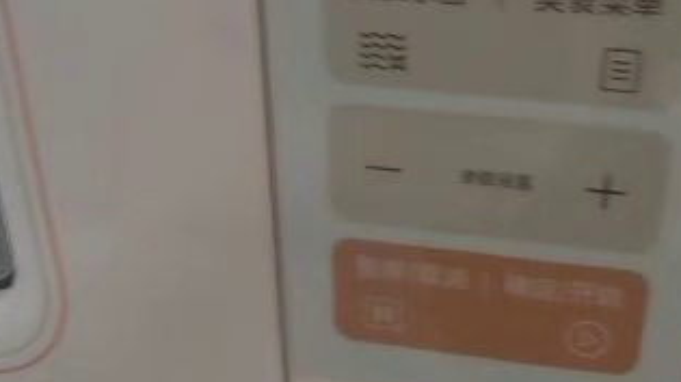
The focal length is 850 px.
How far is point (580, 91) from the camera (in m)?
0.14
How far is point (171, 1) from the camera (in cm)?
14.6
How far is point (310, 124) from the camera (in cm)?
15.1
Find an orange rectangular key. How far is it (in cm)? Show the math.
Pixel: (489, 307)
Edge pixels: (333, 288), (642, 324)
Apparent span = √((642 − 333)² + (324 − 288)²) = 311 px
True span ≈ 5.9 cm
Distance = focal length × true span ÷ apparent span = 850 × 5.9 ÷ 311 = 16.1 cm
